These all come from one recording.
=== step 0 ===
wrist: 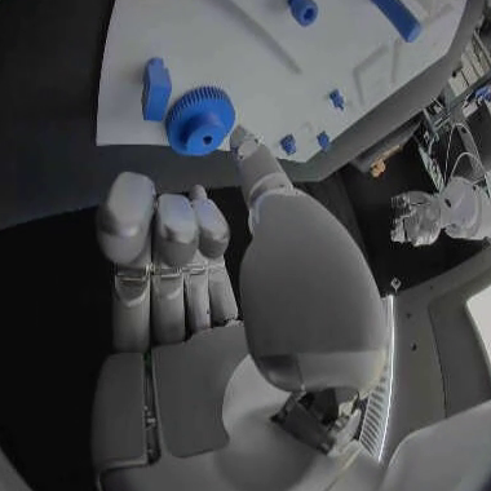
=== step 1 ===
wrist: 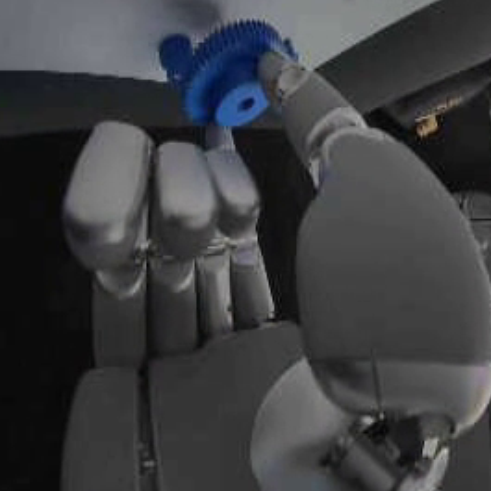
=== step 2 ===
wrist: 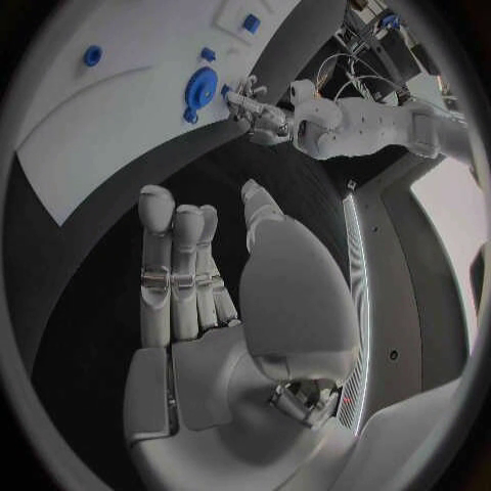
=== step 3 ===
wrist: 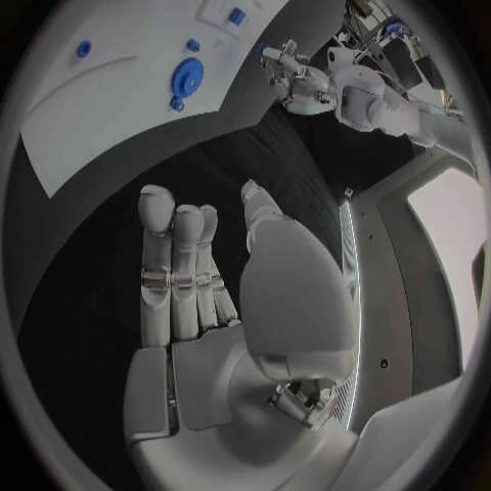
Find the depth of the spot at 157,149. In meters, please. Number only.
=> 0.241
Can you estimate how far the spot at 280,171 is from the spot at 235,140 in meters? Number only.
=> 0.543
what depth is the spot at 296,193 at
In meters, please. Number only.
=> 1.363
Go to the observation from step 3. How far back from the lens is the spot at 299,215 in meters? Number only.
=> 1.289
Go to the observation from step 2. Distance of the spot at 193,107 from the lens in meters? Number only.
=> 0.166
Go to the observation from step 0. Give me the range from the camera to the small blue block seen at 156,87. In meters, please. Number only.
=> 0.066
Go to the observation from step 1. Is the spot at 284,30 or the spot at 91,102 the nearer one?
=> spot at 284,30
